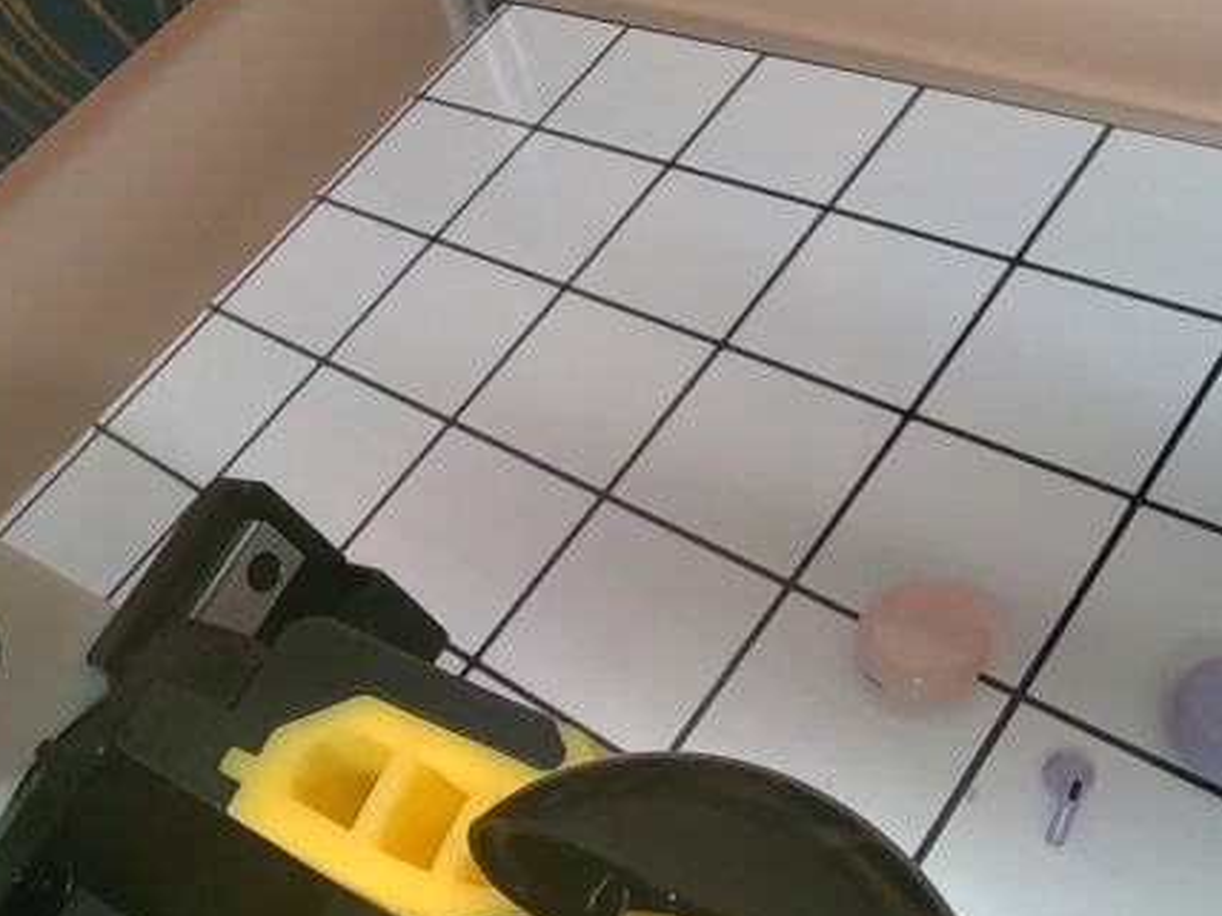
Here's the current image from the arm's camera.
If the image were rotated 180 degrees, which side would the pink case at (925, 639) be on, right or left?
left
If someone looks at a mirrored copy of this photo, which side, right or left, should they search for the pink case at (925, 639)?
left
